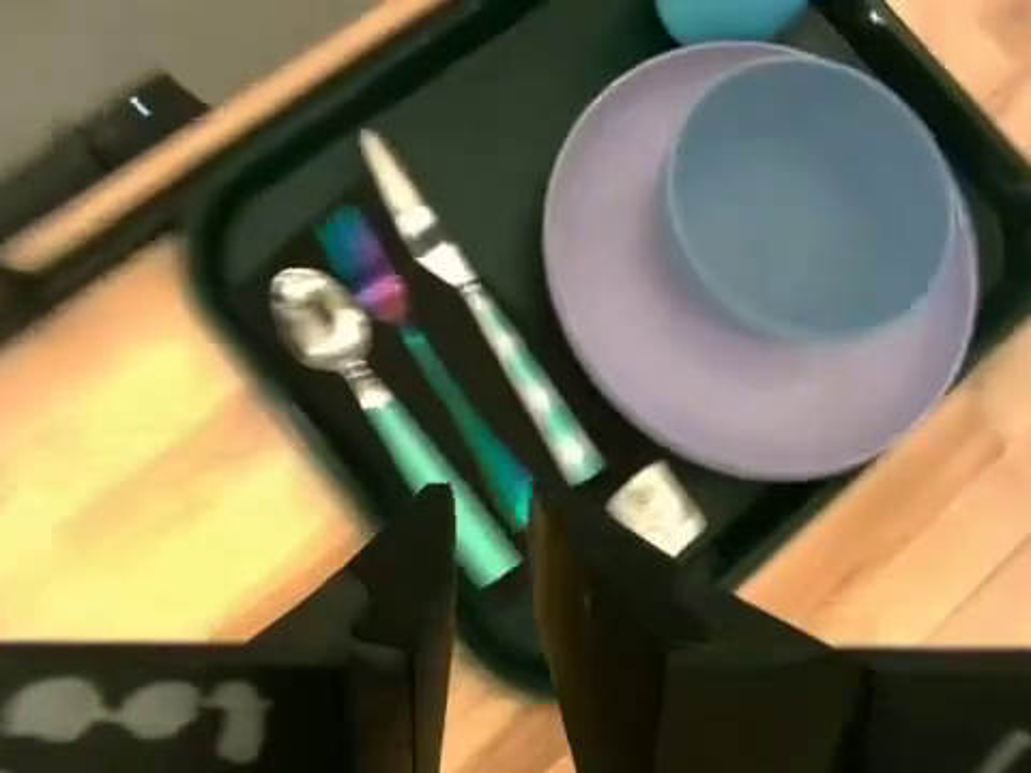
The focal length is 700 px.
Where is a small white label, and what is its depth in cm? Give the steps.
Pixel: (654, 507)
Opposite edges: (630, 478), (688, 547)
Apparent size = √((688 - 630)² + (547 - 478)²) = 90 px
Physical size ≈ 5.3 cm
Depth = focal length · physical size / apparent size = 700 · 5.3 / 90 = 41.2 cm
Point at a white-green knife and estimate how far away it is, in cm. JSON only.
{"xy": [484, 323], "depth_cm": 40.4}
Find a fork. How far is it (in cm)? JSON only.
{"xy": [372, 263], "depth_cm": 40.3}
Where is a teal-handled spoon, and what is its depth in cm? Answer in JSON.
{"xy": [316, 321], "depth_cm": 38.8}
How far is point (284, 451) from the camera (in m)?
0.390
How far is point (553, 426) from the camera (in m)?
0.396
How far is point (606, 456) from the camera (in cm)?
40.1
